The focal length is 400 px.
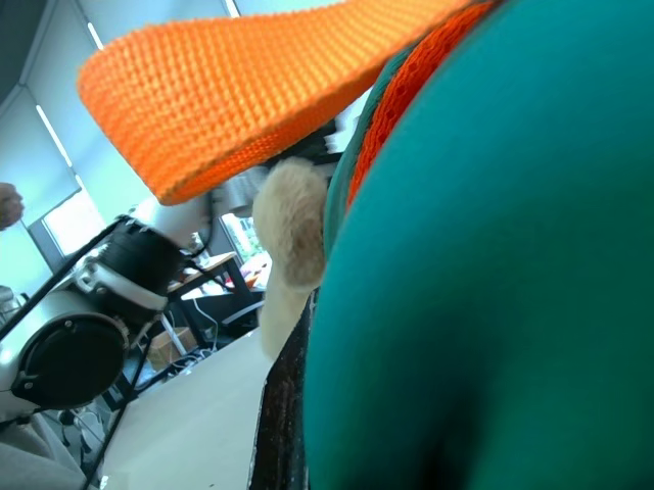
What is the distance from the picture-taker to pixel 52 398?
25.4cm

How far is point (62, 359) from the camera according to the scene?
0.826 ft

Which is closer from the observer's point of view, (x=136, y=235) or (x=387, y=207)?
(x=387, y=207)

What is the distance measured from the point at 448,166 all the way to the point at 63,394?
294 millimetres

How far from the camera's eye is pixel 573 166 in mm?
45

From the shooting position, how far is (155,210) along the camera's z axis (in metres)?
0.288

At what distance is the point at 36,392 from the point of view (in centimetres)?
25.1

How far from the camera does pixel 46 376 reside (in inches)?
9.84

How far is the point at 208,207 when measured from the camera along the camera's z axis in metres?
0.297

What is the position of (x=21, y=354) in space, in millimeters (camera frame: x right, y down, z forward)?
(-185, 68, 246)

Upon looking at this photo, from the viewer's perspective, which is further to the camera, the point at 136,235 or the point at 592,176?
the point at 136,235

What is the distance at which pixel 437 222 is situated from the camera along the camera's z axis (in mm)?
50

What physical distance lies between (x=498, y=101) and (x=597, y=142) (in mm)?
12

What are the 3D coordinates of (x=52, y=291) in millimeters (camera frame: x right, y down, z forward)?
(-183, 32, 272)

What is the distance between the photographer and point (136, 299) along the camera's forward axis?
0.280 m

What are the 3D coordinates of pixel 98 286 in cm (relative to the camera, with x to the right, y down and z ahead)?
(-15.1, 2.8, 27.2)
